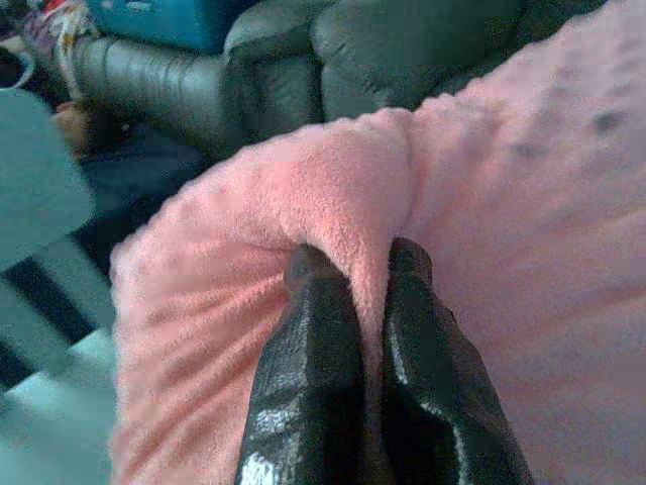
Not the pixel distance, the real one: how far is the point at x=247, y=445 from the point at x=165, y=349? Give it in inches. No need to be exact. Spell it out. Answer: three inches
So how far away from us is the point at x=552, y=200 in this picture? Give it in inches. No need to be exact. Spell it out. Answer: five inches
Now find how far the point at x=395, y=278 is from the point at x=202, y=39. Give it in inches. No need to be exact. Spell it out. Answer: thirty-nine inches
Depth to the point at x=395, y=278, please. Give it in inches. No need to be exact. Spell it out. Answer: three inches
I'd like the distance from the camera to the point at x=165, y=349. Give it in inches. No need to be exact. Spell it out. Answer: five inches
How far is the point at x=202, y=39 beyond the point at x=247, y=445 as seen from the camera? Give it in inches. No need to be exact. Spell it out. Answer: thirty-three inches
